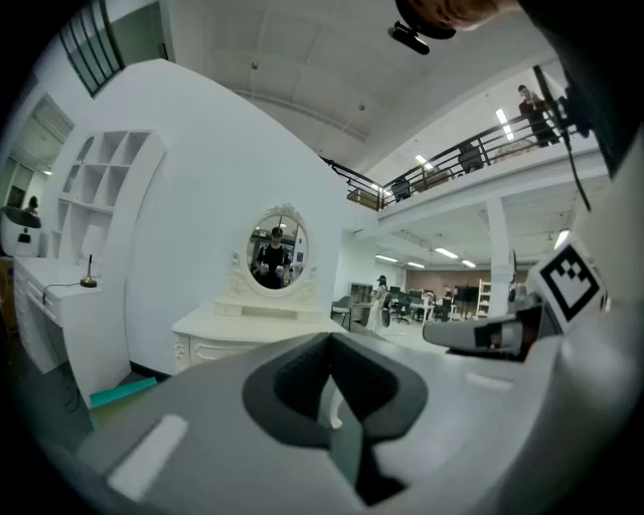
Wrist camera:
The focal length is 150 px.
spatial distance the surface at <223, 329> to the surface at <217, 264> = 47 centimetres
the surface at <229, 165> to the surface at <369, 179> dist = 330 centimetres
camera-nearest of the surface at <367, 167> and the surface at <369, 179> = the surface at <369, 179>
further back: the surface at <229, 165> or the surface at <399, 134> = the surface at <399, 134>
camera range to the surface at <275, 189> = 109 centimetres
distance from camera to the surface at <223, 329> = 63 centimetres
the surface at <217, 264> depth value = 91 centimetres
